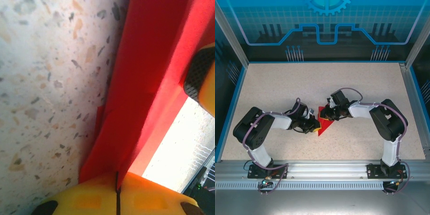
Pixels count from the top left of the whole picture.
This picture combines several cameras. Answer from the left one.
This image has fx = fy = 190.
Relative to the jaws, the side-to-side position of the paper near x=149, y=80 is 1 cm to the right.
